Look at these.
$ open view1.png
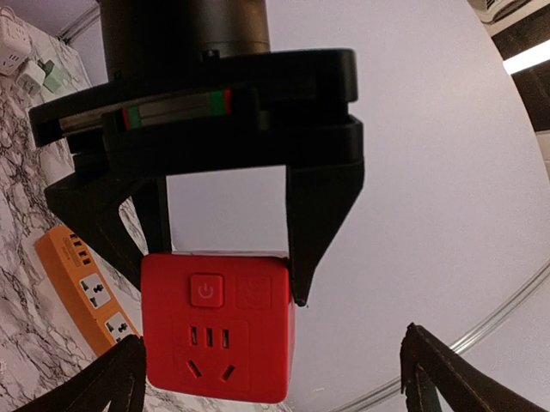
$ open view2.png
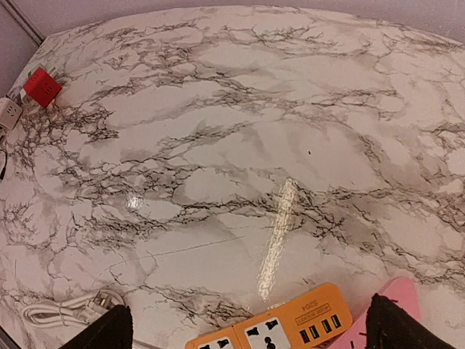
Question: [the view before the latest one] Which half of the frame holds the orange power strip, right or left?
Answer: left

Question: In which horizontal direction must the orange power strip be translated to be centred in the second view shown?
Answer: left

